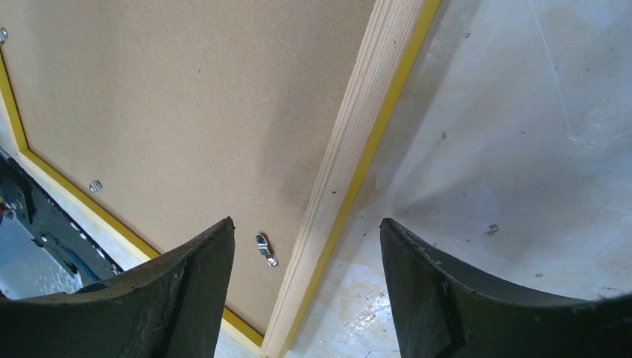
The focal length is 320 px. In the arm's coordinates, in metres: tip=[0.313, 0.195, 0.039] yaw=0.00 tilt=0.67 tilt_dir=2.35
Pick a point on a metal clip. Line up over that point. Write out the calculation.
Metal clip: at (261, 242)
Spot straight below the gripper: (322, 211)
Gap right in the image ≈ -0.044 m
Gap up in the image ≈ -0.036 m
Image right, in the arm's axes = (cos(yaw), sin(yaw)) = (cos(0.00), sin(0.00)) = (1.000, 0.000)
Image up, in the arm's axes = (-sin(yaw), cos(yaw)) = (0.000, 1.000)
Move = gap right · image right + gap up · image up = -0.044 · (1.000, 0.000) + (-0.036) · (0.000, 1.000) = (-0.044, -0.036) m
Goal = tip + move = (0.313, 0.195) + (-0.044, -0.036) = (0.269, 0.159) m
Distance to move = √((-0.044)² + (-0.036)²) = 0.057 m
Lined up to begin with (within 0.02 m)? 0.057 ≥ 0.02, so no
